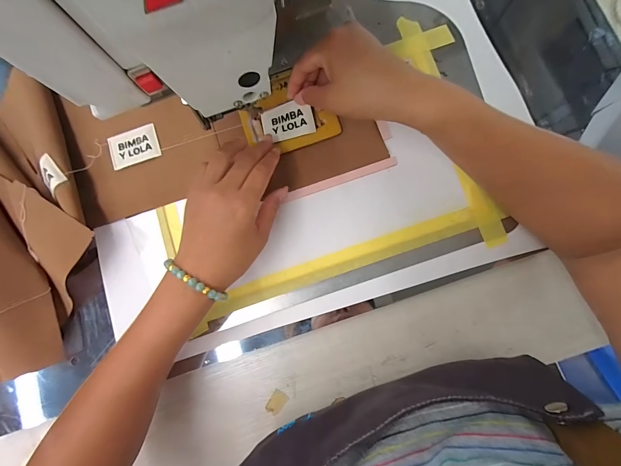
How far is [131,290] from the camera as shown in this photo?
338 millimetres

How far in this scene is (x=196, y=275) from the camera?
257 mm

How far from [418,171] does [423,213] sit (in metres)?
0.047

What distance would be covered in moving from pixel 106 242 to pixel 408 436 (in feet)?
1.170

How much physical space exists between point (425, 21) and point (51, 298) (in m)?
0.531

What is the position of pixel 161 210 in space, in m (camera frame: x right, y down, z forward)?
(-0.171, -0.026, 0.336)

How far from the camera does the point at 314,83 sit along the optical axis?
1.047ft

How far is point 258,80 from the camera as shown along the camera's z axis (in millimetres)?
238

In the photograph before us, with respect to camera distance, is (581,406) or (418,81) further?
(418,81)

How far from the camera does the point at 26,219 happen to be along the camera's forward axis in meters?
0.319

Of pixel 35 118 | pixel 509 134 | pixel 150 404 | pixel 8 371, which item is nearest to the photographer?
pixel 509 134

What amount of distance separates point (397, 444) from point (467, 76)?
14.60 inches

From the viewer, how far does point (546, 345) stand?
312 millimetres

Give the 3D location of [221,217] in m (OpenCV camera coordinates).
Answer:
(-0.077, -0.013, 0.254)

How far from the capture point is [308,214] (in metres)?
0.321

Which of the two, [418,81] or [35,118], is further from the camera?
[35,118]

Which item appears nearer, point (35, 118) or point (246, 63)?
point (246, 63)

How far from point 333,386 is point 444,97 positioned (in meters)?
0.302

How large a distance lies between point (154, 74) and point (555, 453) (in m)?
0.345

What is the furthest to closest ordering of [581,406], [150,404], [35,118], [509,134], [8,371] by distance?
[35,118]
[8,371]
[150,404]
[509,134]
[581,406]

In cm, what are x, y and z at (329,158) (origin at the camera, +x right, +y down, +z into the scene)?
(2.2, -8.4, 33.1)

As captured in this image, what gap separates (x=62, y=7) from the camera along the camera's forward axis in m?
0.149

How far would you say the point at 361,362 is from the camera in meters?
0.324
